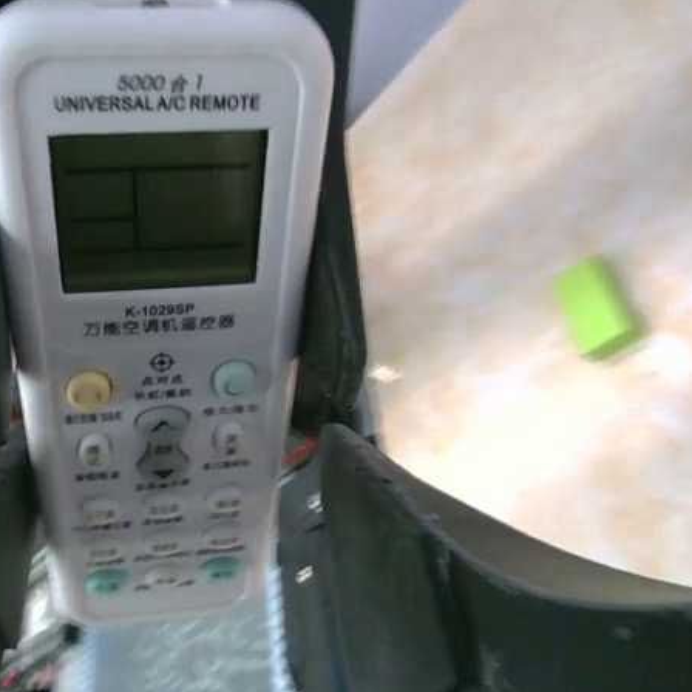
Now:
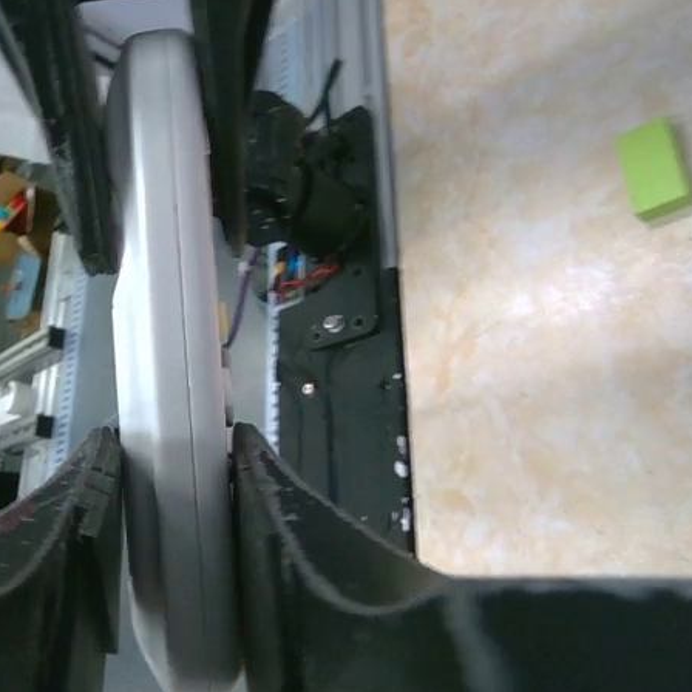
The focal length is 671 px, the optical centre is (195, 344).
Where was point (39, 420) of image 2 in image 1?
[67, 629]
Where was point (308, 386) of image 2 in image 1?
[306, 570]
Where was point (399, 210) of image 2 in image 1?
[372, 375]
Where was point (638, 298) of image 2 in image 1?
[608, 444]
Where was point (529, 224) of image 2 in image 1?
[490, 376]
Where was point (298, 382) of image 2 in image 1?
[297, 566]
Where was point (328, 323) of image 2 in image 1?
[312, 502]
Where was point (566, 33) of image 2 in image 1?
[493, 188]
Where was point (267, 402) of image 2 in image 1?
[270, 591]
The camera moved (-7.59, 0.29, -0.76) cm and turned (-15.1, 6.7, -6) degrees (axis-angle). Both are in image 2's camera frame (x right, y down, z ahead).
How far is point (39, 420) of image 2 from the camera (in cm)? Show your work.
Match in image 1: (67, 629)
Lens distortion: small
With the camera's turn undone = (67, 629) rotated by (15.1, -6.7, 6) degrees = (-24, 425)
Parallax in x = -24 - 39 = -63 px
Pixels from centre = -24 - 195 = -219 px
Depth = (focal length × move right - pixels from centre × move ahead) / parallax = (671 × (-7.59) - (-219) × (-0.76)) / (-63) = (-5092.89 - 166.44) / (-63) = -5259.33 / (-63) = 83.5 cm
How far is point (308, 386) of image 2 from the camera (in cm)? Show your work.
Match in image 1: (306, 570)
Lens distortion: small
With the camera's turn undone = (306, 570) rotated by (15.1, -6.7, 6) degrees = (209, 390)
Parallax in x = 209 - 308 = -99 px
Pixels from centre = 209 - 195 = 14 px
Depth = (focal length × move right - pixels from centre × move ahead) / parallax = (671 × (-7.59) - 14 × (-0.76)) / (-99) = (-5092.89 - (-10.64)) / (-99) = -5082.25 / (-99) = 51.3 cm
